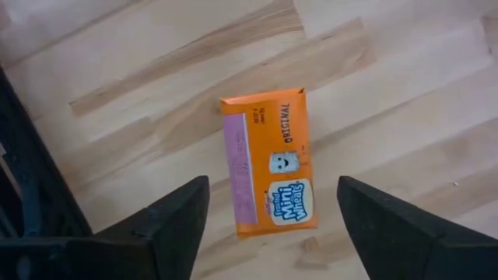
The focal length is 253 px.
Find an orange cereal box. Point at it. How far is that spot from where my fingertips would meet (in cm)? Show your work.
Where the fingertips would meet: at (274, 186), depth ≈ 11.0 cm
Orange cereal box: at (268, 162), depth ≈ 12.0 cm
Ahead = object depth - fingertip depth = 12.0 - 11.0 = 1.0 cm
Right of the fingertips ≈ -0.2 cm
Down from the fingertips ≈ -0.9 cm
Total distance = sqrt(ahead^2 + right^2 + down^2) = sqrt(1.0^2 + (-0.2)^2 + (-0.9)^2) = 1.4 cm
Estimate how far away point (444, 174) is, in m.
0.241
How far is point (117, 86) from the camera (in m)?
0.245
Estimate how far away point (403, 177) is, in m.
0.243
